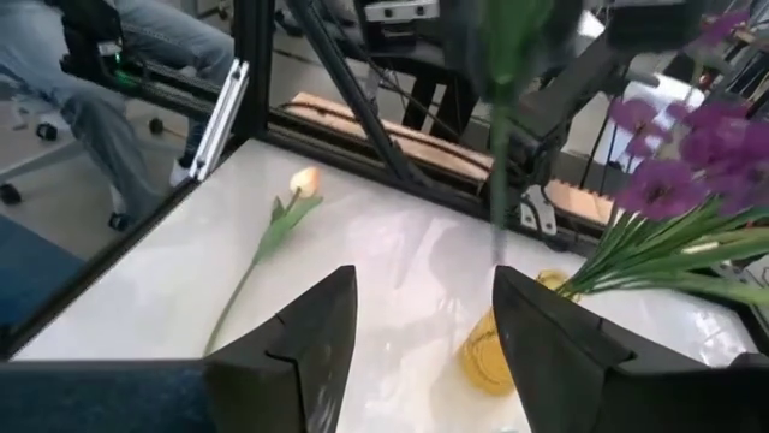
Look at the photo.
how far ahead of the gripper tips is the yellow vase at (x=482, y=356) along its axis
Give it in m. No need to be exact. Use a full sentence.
Along the gripper's pointing direction, the yellow vase at (x=482, y=356) lies ahead of the fingertips by 0.19 metres.
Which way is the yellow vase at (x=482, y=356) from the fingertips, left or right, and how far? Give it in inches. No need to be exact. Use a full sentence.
The lateral shift required before the jaws line up with the yellow vase at (x=482, y=356) is 3 inches to the right.
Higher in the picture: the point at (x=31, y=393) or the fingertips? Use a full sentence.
In the picture, the fingertips appear higher than the point at (x=31, y=393).
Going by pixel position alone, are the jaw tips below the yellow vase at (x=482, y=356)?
No.
